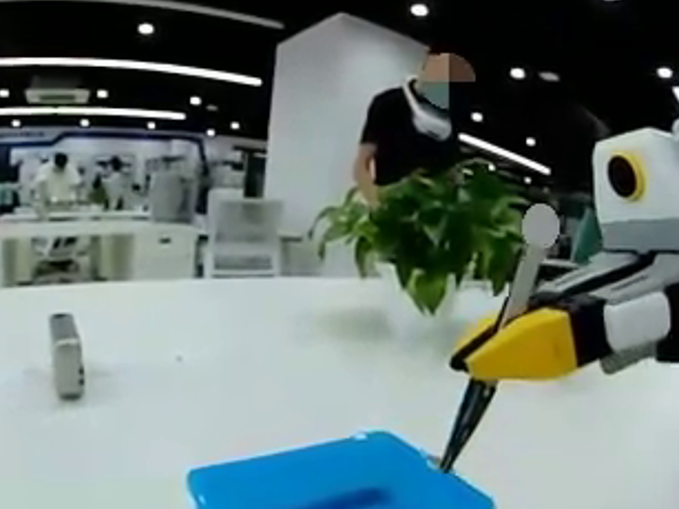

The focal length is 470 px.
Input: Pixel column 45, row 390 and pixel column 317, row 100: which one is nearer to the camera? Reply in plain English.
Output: pixel column 45, row 390
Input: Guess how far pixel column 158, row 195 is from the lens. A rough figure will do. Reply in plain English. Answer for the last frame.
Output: Around 11 ft.
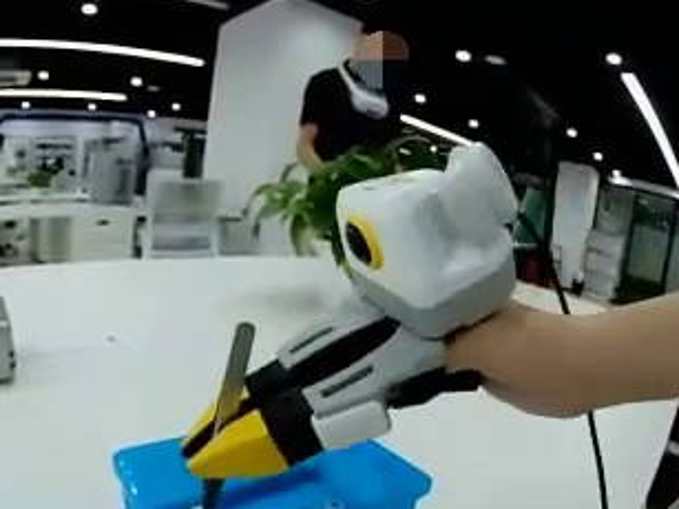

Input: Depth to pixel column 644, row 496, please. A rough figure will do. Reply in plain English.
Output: It's roughly 1 ft from the lens.
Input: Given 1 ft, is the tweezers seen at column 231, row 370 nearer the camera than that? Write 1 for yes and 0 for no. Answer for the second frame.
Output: 1
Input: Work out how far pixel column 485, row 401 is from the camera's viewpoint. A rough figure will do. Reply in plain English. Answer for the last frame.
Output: Around 2 ft.
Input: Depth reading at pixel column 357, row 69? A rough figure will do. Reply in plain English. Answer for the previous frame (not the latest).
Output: 11 ft.
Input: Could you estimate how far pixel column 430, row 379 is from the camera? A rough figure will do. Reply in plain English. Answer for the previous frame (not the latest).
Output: Maybe 2 ft.
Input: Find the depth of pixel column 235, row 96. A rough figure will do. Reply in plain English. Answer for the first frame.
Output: Somewhere near 17 ft.
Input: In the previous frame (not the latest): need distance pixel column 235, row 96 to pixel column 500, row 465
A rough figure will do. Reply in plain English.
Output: It's about 18 ft.
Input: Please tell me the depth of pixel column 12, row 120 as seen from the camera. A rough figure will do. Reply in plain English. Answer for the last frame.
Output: It's about 14 ft away.
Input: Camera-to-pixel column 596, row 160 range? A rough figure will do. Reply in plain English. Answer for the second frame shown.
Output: Looks like 16 ft.
